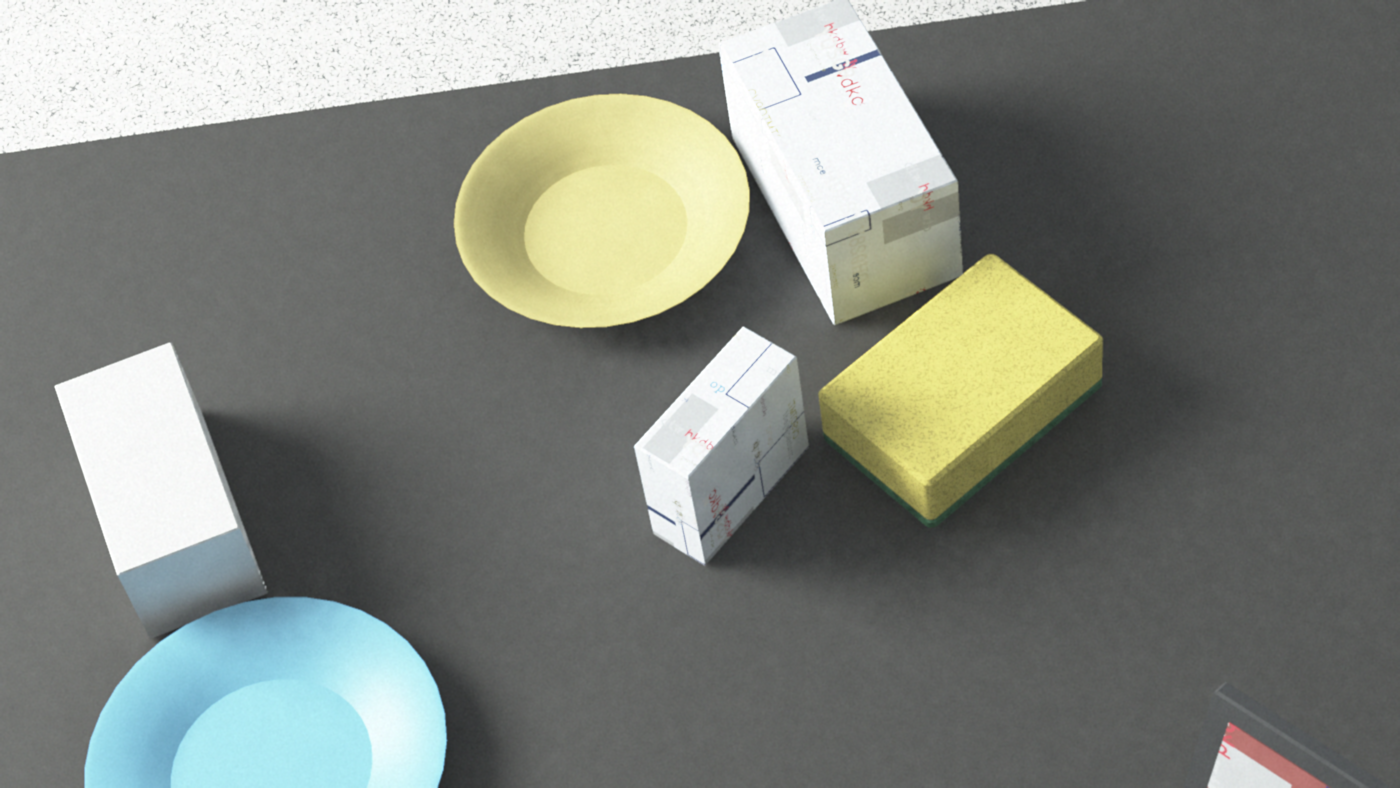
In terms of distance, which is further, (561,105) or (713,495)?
(561,105)

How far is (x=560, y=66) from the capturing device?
2.553 meters

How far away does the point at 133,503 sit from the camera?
1.338 metres

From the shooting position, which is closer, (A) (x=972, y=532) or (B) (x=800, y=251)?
(A) (x=972, y=532)

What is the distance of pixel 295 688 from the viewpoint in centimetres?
133.5

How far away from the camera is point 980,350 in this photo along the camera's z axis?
1.360m

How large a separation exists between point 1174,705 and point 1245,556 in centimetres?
8.3

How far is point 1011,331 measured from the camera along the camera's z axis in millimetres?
1365

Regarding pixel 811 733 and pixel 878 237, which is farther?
pixel 878 237

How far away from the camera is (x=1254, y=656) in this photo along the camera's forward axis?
1.297 metres

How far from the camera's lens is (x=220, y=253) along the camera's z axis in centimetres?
149.1

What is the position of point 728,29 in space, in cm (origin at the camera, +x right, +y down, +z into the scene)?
(2.5, -31.5, 255.7)

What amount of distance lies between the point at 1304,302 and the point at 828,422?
0.237 m

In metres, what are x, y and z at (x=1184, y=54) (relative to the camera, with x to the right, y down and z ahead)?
(0.245, -0.172, 1.499)

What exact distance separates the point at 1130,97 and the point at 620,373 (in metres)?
0.297

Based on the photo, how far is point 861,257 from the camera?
4.563 ft

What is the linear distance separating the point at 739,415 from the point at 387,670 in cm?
19.5
